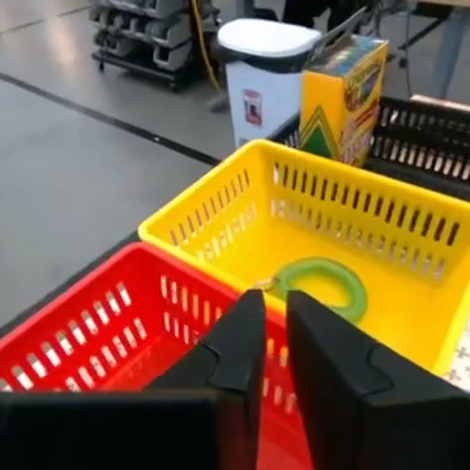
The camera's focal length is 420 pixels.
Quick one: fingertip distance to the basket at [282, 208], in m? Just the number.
0.19
